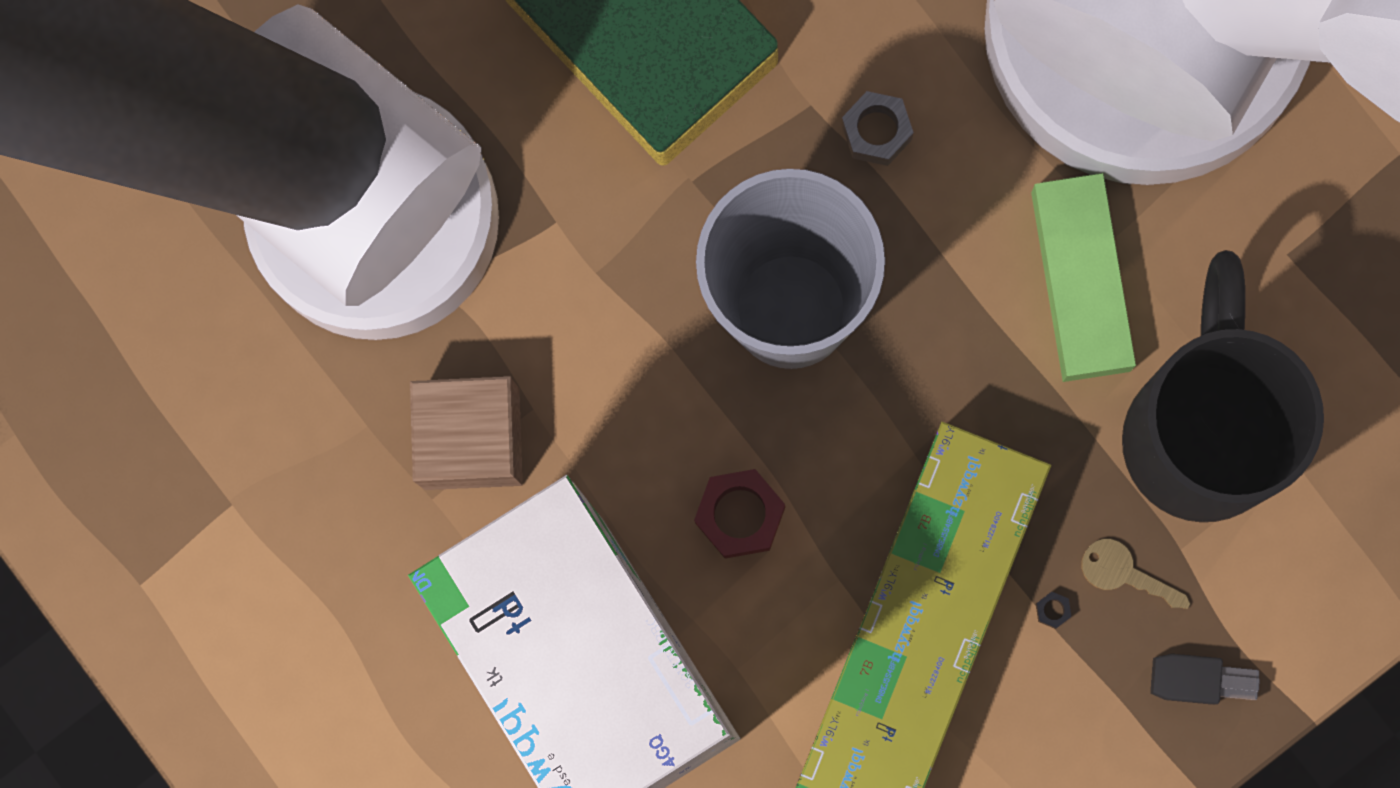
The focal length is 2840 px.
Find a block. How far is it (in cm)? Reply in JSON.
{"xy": [1083, 278], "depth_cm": 113.9}
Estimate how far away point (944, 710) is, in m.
1.099
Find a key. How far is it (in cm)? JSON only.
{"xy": [1123, 571], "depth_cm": 113.8}
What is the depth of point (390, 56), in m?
1.179
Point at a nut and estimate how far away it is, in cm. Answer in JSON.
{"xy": [1055, 598], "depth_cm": 113.4}
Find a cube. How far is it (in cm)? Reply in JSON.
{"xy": [466, 433], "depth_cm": 111.7}
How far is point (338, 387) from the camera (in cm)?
116.1
